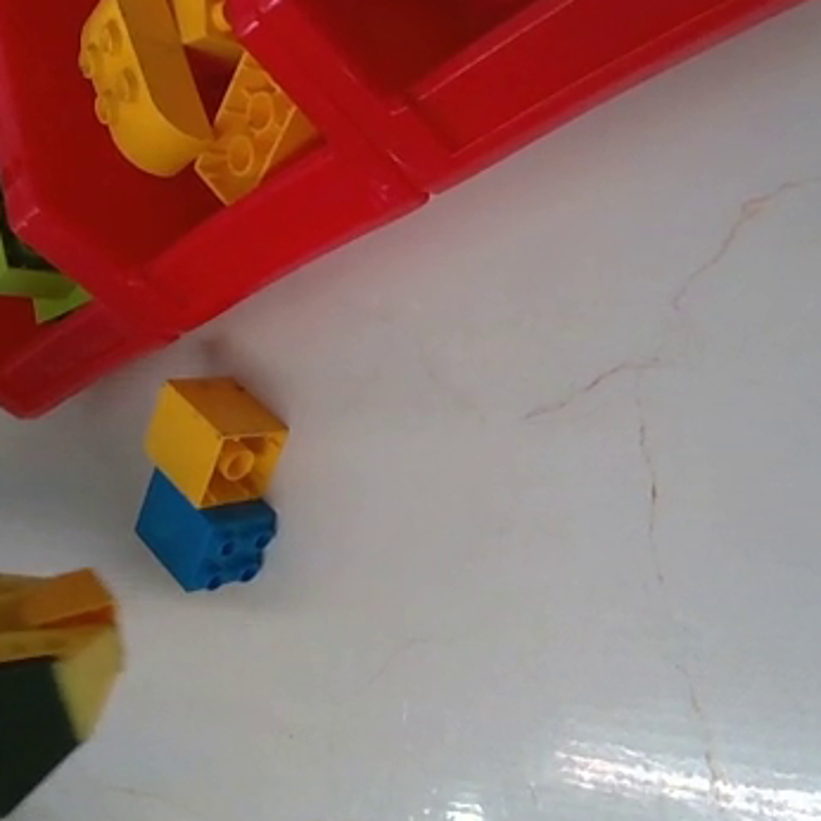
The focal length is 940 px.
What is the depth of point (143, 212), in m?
0.322
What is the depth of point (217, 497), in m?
0.339
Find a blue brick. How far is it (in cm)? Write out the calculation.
Pixel: (209, 549)
Opposite edges: (139, 522), (265, 556)
Apparent span = √((265 − 139)² + (556 − 522)²) = 131 px
Actual span ≈ 5.0 cm
Distance from the camera = focal length × actual span ÷ apparent span = 940 × 5.0 ÷ 131 = 35.9 cm
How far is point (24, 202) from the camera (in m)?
0.300
